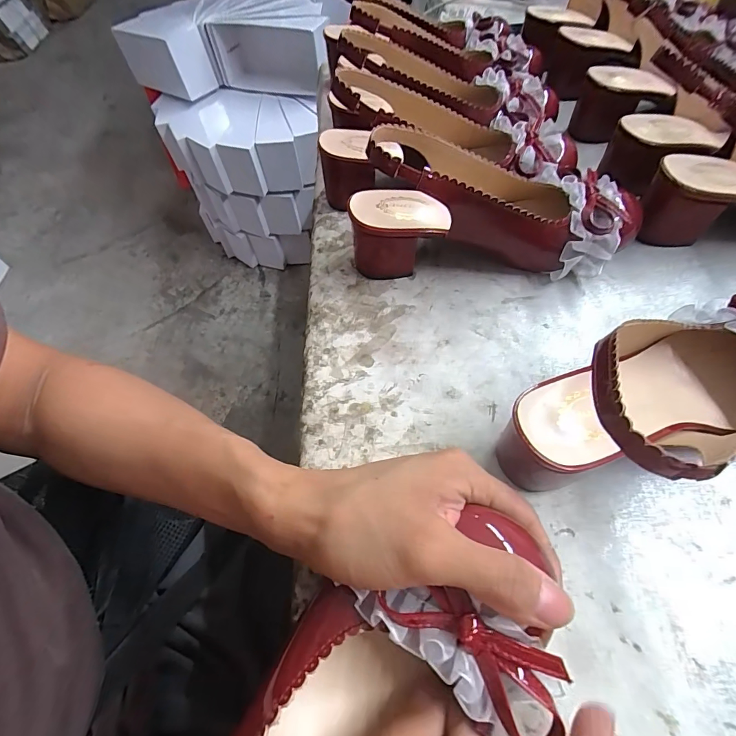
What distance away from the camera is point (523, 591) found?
147mm

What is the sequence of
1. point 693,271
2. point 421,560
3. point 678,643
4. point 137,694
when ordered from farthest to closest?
point 693,271 > point 137,694 > point 678,643 > point 421,560

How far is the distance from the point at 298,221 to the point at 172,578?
3.504 ft

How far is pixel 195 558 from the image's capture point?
0.345 m

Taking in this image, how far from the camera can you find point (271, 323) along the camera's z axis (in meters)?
1.257

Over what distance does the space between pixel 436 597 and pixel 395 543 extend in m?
0.039

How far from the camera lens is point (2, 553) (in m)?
0.244

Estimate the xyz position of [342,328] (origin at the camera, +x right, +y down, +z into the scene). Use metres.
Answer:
(-0.021, -0.032, 0.317)

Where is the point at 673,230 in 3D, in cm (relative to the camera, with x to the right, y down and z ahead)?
(25.5, -11.5, 32.6)

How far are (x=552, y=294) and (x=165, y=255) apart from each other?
4.763ft

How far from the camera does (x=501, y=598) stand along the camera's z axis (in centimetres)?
14.8

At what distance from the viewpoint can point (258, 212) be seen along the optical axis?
1163 millimetres

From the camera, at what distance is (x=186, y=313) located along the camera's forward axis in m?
1.284

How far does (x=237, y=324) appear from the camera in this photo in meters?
1.259

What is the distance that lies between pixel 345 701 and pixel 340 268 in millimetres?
297

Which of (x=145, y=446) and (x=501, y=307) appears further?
(x=501, y=307)

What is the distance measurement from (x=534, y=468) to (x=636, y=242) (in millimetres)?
235

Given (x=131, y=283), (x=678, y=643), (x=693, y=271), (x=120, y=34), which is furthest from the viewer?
(x=131, y=283)

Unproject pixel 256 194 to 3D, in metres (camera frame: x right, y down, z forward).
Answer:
(-0.311, -0.483, 1.088)

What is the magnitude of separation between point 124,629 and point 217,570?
0.072 metres

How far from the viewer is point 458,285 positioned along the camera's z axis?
33.4 centimetres

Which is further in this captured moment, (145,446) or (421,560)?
(145,446)

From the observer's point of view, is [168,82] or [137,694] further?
[168,82]
